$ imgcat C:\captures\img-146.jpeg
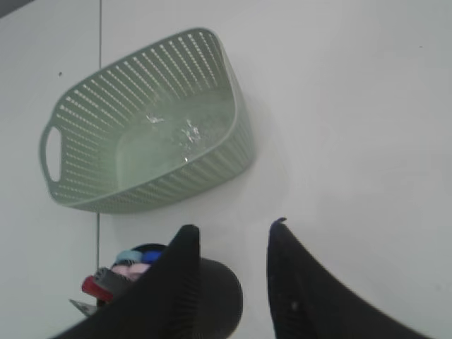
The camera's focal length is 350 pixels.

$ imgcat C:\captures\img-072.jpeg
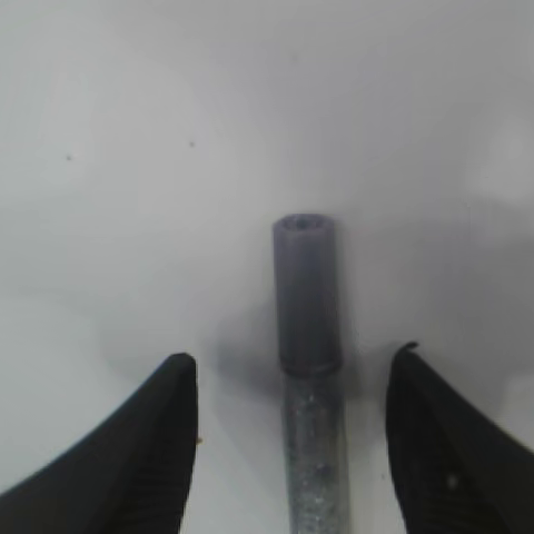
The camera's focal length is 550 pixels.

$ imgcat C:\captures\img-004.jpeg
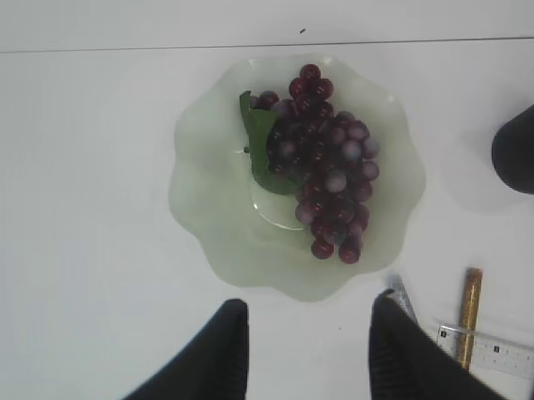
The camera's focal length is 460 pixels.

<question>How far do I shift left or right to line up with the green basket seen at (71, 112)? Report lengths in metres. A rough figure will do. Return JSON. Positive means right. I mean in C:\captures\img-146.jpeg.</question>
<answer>{"right_m": -0.19}</answer>
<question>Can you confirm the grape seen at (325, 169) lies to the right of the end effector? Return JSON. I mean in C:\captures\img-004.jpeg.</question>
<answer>{"answer": true}</answer>
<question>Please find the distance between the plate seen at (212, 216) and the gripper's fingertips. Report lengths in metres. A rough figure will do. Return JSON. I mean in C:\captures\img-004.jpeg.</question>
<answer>{"answer_m": 0.30}</answer>
